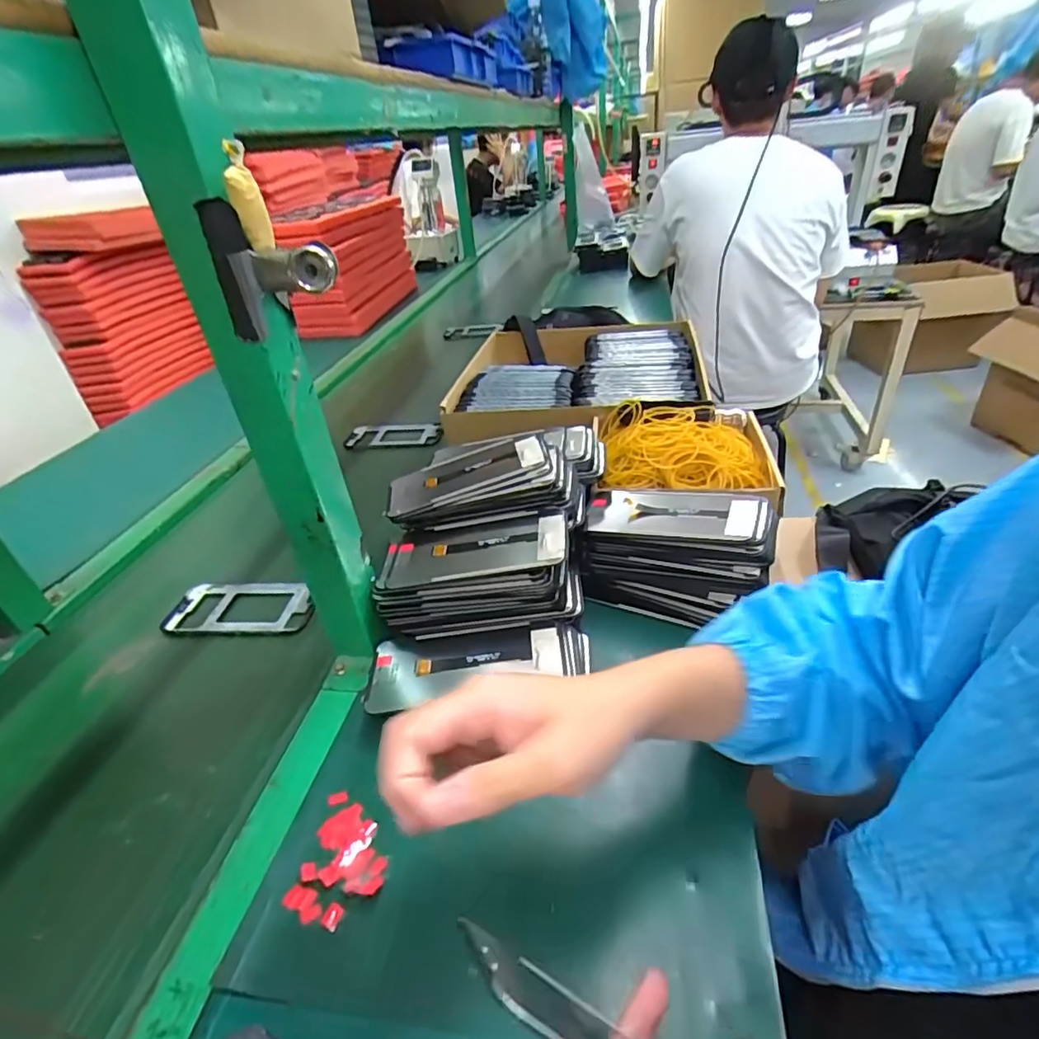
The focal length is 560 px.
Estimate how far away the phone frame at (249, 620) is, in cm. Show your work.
Endpoints: (168, 613), (312, 612)
Real size: about 15.5 cm
Size in the image = sqrt((312 - 168)^2 + (613 - 612)^2) = 144 px
Distance = focal length * real size / size in the image = 560 * 15.5 / 144 = 60.3 cm
